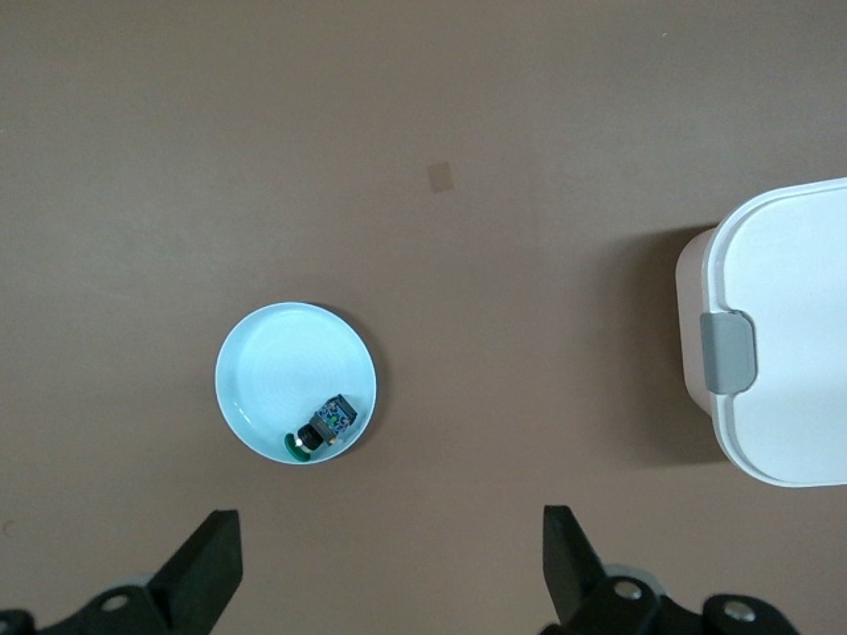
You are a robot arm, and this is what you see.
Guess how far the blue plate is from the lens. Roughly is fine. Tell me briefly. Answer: The distance between the lens and the blue plate is 59 cm.
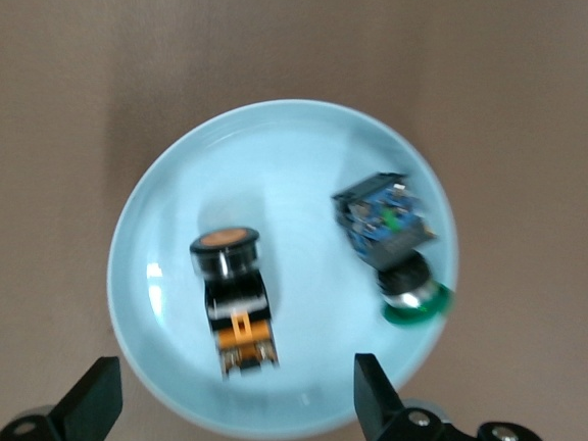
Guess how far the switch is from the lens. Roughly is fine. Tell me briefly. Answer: The distance between the lens and the switch is 19 cm.
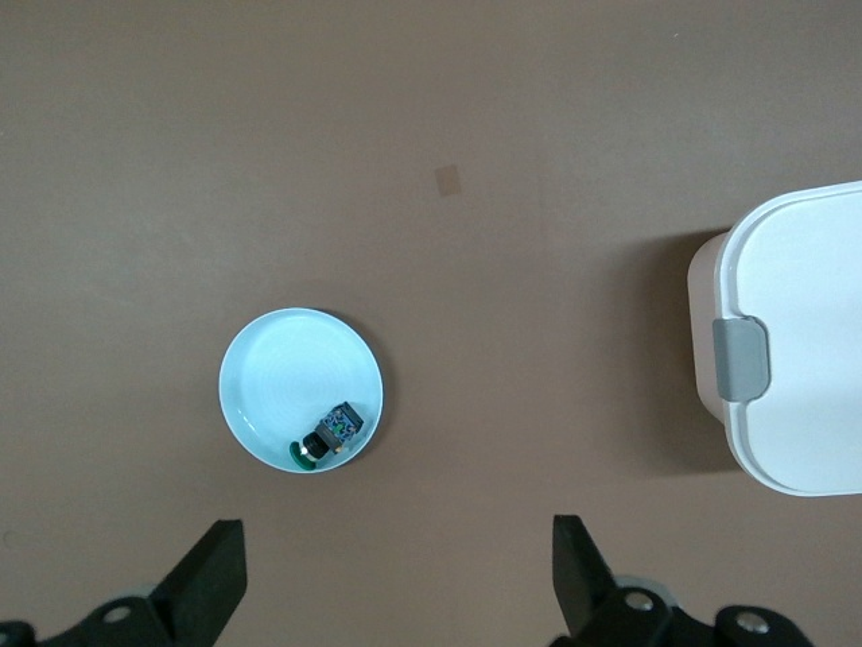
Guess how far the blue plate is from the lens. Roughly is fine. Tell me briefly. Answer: The distance between the lens and the blue plate is 59 cm.
